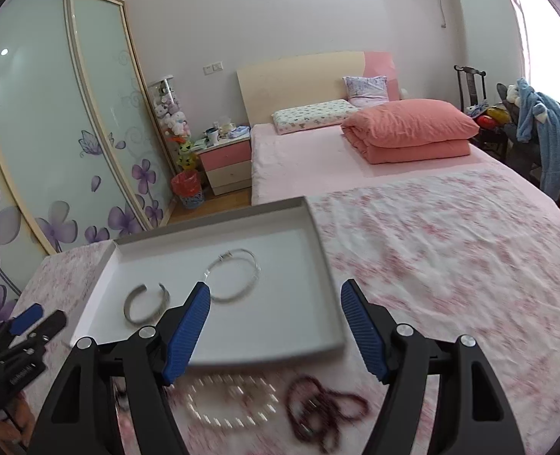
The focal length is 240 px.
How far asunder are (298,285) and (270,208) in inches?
4.80

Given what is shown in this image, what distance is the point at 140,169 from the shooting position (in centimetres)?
159.3

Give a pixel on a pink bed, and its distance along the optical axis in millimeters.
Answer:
(314, 155), 1250 millimeters

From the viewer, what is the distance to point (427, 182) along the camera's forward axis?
0.337 metres

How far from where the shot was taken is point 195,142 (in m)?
1.878

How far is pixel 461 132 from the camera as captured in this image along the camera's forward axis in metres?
0.872

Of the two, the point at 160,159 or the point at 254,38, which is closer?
the point at 254,38

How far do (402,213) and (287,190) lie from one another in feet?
2.490

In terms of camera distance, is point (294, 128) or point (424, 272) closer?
point (424, 272)

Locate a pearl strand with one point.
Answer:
(234, 402)

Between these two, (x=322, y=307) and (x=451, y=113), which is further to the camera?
(x=451, y=113)

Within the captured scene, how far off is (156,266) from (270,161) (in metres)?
1.110

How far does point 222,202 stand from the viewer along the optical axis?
1.957m

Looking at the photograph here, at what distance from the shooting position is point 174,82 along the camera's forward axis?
1.715m

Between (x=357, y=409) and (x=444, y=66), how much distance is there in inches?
121.12

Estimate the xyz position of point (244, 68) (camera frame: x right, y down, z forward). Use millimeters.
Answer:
(-304, -1379, 1691)

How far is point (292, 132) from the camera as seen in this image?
163.6cm

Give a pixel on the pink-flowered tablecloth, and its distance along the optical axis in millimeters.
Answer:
[447,265], 207 millimeters

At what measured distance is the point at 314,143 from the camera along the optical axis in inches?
54.76

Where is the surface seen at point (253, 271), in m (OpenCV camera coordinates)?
(-0.031, 0.051, 0.265)
